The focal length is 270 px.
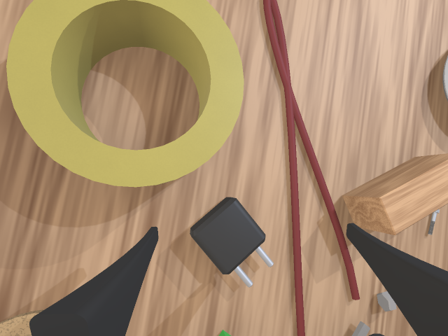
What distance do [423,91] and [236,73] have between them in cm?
18.4

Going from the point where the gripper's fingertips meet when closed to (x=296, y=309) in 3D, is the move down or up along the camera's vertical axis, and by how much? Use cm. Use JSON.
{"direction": "down", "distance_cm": 7.1}

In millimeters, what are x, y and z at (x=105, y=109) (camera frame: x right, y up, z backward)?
(-77, 38, -178)

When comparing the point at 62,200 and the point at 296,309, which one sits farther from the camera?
the point at 296,309

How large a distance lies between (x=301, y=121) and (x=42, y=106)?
159 millimetres

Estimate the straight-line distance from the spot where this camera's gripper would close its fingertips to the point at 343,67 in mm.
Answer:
163

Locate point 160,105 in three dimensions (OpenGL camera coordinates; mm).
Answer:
(-43, 42, -186)

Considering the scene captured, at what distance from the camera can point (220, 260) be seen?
0.168 m

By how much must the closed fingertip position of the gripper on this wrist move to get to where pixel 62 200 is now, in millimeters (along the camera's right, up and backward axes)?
(-113, 9, -43)

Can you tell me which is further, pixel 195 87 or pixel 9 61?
pixel 195 87

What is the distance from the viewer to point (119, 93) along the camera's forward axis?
0.180m

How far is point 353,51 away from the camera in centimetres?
22.1

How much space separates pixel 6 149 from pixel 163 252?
0.114 m

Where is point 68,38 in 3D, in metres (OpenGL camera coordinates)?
(-0.078, 0.065, -0.138)

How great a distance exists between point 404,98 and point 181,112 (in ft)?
0.606

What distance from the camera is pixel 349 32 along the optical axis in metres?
0.221

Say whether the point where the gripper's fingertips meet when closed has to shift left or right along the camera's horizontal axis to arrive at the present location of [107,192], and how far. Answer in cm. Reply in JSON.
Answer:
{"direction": "left", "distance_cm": 8.8}

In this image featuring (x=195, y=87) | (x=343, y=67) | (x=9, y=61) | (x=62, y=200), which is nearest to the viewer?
(x=9, y=61)

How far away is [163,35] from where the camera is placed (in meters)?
0.167

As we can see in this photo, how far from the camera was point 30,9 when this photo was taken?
0.128 m

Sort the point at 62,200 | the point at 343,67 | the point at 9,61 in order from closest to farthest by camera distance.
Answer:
1. the point at 9,61
2. the point at 62,200
3. the point at 343,67

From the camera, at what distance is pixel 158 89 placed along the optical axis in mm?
186

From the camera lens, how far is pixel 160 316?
0.584 feet

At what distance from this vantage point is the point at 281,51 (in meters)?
0.202

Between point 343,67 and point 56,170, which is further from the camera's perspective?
point 343,67

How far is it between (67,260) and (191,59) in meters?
0.146

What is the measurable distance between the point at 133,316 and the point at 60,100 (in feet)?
0.445
